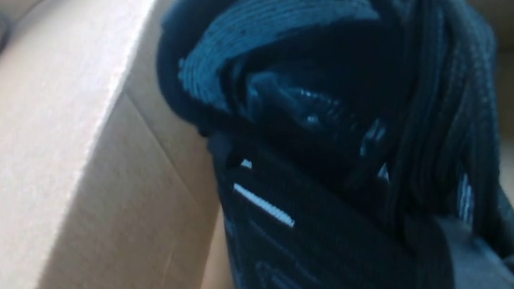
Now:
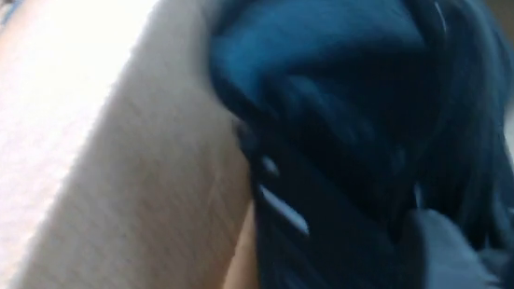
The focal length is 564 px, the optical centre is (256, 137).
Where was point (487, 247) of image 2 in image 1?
on the gripper
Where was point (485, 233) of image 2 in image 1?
on the gripper
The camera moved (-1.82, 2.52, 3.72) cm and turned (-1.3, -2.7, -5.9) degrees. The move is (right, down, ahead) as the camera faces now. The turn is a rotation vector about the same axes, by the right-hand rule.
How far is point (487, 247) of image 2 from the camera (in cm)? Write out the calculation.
Match in image 1: it moves with the camera, so can't triangulate
Estimated depth ≈ 10.9 cm
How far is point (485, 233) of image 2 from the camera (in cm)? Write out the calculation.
Match in image 1: it moves with the camera, so can't triangulate
Estimated depth ≈ 11.0 cm
